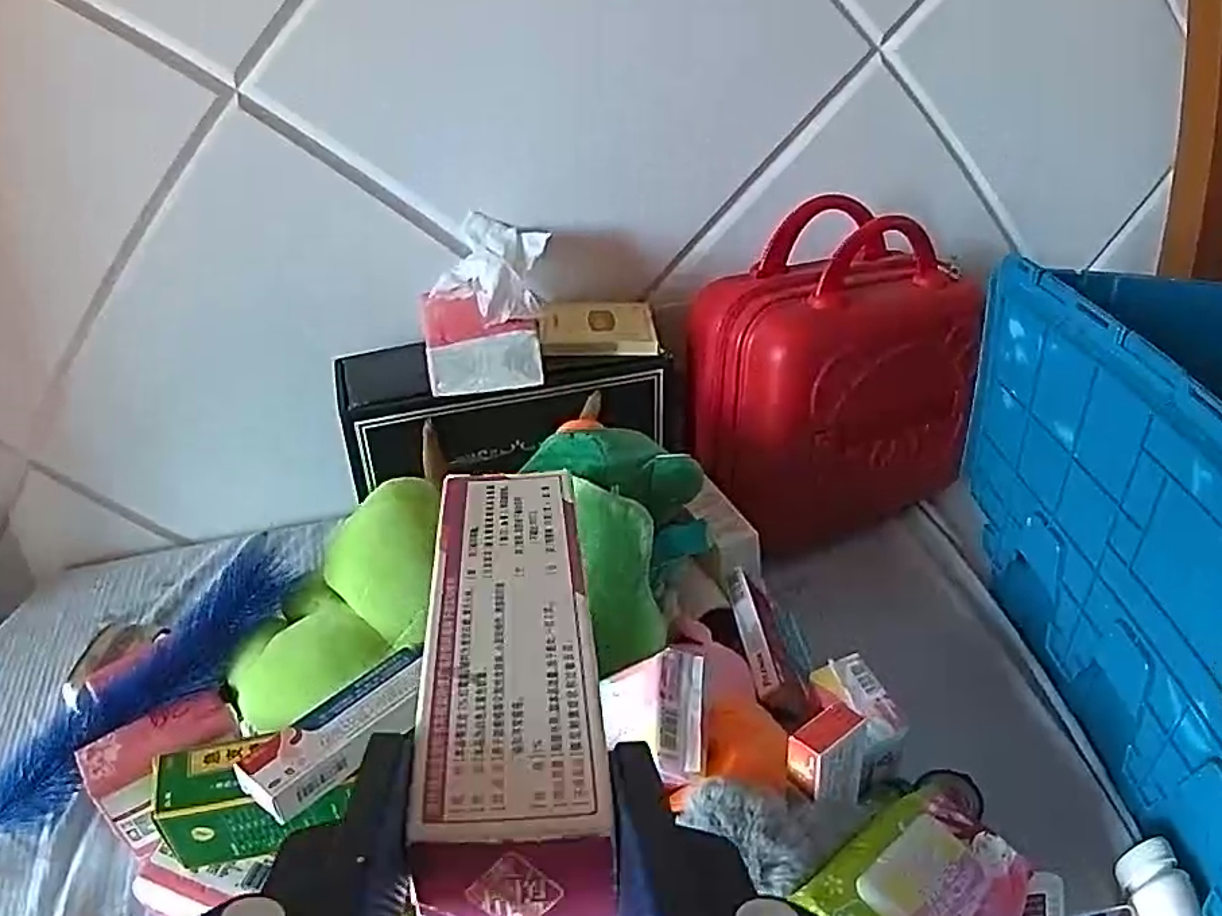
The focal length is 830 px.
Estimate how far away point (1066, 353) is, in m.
0.440
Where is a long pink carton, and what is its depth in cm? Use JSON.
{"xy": [513, 816], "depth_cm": 10.8}
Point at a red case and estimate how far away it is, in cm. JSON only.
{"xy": [827, 372], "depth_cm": 60.4}
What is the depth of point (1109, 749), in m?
0.456
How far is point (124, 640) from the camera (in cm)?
61.8
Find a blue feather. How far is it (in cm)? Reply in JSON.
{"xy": [34, 780], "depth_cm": 51.9}
